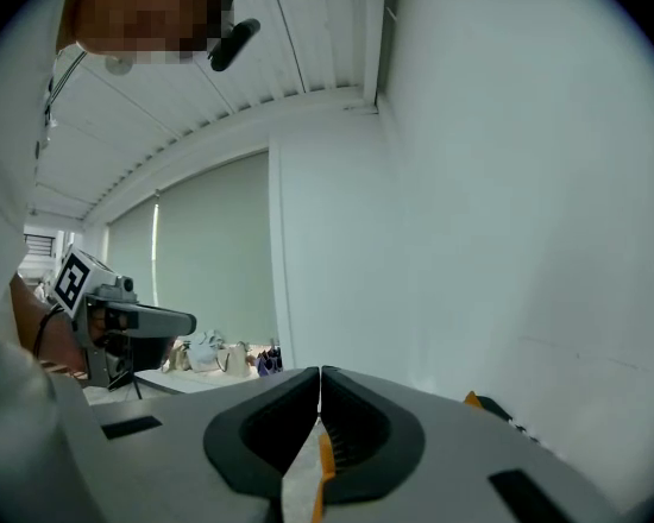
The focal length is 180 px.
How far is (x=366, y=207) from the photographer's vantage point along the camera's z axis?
143.5 centimetres

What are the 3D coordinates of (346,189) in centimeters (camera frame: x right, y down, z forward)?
(16.7, -61.2, 147.4)

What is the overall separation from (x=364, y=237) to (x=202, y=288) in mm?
1749

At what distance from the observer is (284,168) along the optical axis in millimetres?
1565

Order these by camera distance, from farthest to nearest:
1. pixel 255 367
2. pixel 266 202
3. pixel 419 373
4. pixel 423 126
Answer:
1. pixel 266 202
2. pixel 255 367
3. pixel 419 373
4. pixel 423 126

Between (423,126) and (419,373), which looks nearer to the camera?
(423,126)

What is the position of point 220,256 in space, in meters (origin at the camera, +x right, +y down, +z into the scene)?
(-1.121, -0.068, 1.728)

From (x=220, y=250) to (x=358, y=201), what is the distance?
1463 mm

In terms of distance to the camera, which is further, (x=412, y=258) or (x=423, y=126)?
(x=412, y=258)

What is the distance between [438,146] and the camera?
0.853 metres

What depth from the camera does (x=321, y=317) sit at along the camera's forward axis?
4.435 feet

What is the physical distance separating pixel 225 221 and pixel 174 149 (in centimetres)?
130.7

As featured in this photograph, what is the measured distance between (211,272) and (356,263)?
1.510 metres

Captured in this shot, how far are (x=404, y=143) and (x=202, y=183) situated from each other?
224.9 cm

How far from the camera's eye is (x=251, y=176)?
1812 millimetres

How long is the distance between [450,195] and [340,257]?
0.855 m

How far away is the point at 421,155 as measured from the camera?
3.462 ft

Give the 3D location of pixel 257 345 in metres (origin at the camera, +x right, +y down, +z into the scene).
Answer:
(-0.683, 0.818, 1.580)

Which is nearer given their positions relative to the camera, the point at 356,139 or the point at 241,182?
the point at 356,139

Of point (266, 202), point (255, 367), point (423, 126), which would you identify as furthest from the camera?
point (266, 202)

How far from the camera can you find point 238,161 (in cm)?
186.8

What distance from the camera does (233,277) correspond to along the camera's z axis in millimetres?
1684

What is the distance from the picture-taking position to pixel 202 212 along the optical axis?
5.988ft
